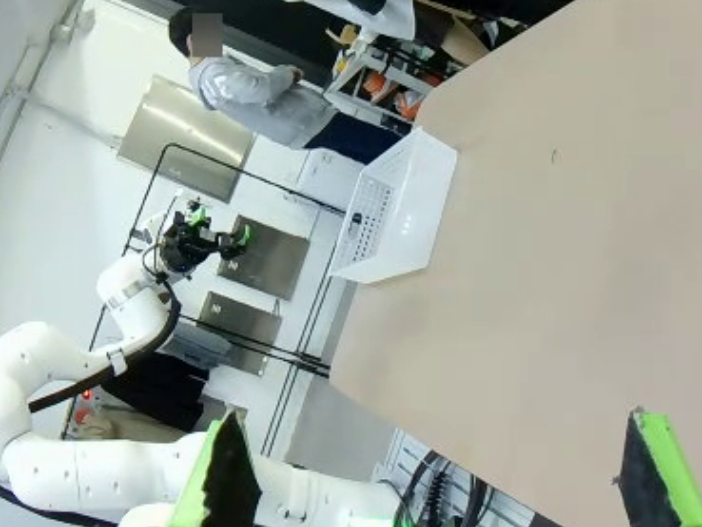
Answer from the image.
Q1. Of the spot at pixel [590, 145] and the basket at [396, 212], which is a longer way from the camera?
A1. The basket at [396, 212] is farther.

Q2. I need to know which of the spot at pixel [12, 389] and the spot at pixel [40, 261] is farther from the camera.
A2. The spot at pixel [40, 261] is deeper.

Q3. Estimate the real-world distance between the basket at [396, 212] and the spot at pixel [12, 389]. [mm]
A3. That's roughly 696 millimeters.

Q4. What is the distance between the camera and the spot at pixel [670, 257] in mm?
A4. That's 500 millimeters.

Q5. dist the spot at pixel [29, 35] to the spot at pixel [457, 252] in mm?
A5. Approximately 3650 millimeters.

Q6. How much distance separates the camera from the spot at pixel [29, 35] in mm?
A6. Around 3621 millimeters.

